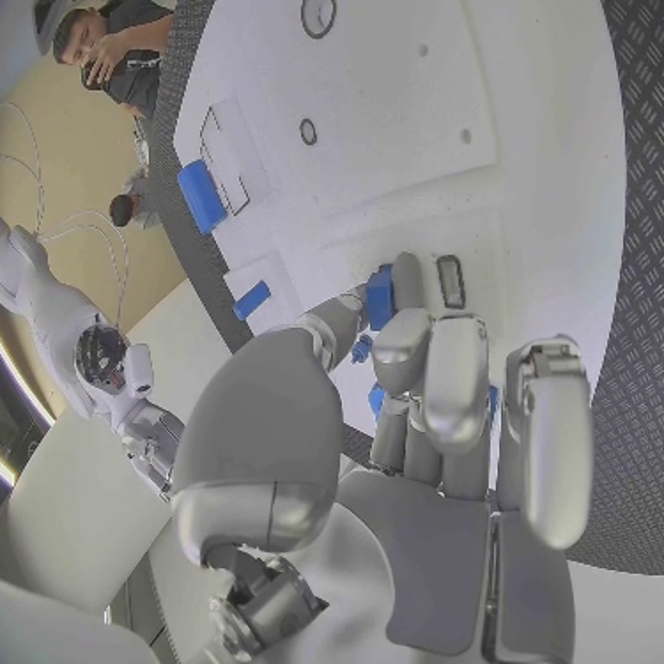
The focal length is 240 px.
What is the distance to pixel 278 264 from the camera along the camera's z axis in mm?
225

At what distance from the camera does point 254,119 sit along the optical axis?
15.1cm

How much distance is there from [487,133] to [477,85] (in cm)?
1.5

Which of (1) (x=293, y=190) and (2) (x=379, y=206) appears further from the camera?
(1) (x=293, y=190)

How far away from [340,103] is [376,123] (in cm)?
2.2

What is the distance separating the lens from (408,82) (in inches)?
2.92

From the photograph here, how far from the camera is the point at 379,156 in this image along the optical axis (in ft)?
0.334

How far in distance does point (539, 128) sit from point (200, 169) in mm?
284

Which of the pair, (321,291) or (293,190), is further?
(321,291)

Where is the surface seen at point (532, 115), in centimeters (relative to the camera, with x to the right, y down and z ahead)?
(6.8, -6.3, 5.3)

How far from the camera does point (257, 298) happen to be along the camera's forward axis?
0.783ft

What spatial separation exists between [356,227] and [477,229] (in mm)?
73

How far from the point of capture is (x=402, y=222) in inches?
4.61

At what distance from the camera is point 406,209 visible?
0.370 feet

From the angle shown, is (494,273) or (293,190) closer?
(494,273)

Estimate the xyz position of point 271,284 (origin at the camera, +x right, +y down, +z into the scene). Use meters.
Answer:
(-0.061, -0.039, 0.240)

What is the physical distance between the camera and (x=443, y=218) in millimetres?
100
